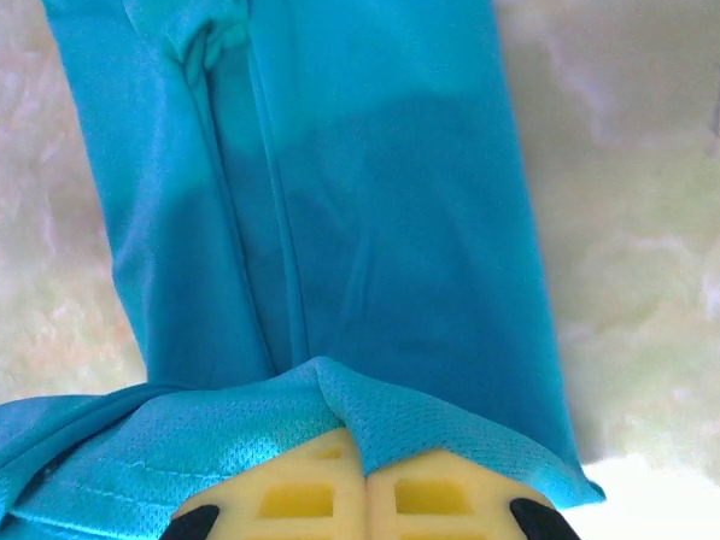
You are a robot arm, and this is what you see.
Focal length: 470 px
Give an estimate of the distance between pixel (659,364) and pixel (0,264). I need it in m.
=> Best guess: 0.399 m.
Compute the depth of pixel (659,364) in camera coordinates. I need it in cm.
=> I'd estimate 15.7 cm.
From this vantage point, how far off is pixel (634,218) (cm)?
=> Estimated at 15.5 cm.
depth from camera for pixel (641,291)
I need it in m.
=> Roughly 0.157 m from the viewpoint.
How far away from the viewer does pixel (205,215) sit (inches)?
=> Looks like 8.8 in.
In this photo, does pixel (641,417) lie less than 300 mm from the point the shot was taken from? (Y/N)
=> Y.
